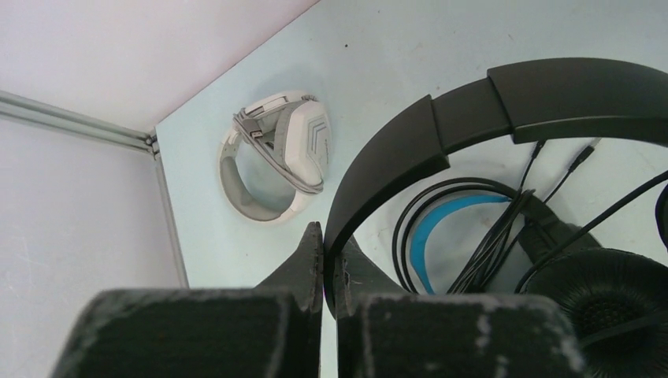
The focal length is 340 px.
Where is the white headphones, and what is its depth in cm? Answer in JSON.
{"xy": [281, 125], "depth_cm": 43.9}
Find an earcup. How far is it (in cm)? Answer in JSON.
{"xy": [606, 283], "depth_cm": 15.0}
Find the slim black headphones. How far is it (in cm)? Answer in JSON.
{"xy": [571, 98], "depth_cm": 7.0}
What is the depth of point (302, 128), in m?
0.431
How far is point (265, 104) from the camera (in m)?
0.467
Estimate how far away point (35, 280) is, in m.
0.482
